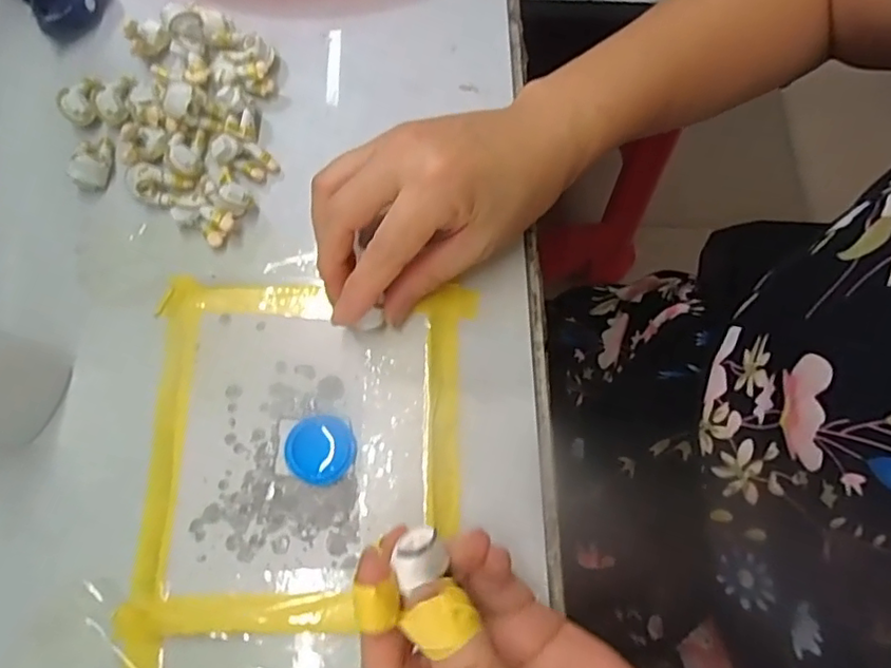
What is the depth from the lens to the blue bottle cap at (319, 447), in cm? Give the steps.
Edges: (283, 450), (356, 450)
True span parallel to the image plane ≈ 3.2 cm
Span in pixels = 356 − 283 = 73 px
Focal length ≈ 620 px
Depth = focal length × true span / span in pixels = 620 × 3.2 / 73 = 27.2 cm
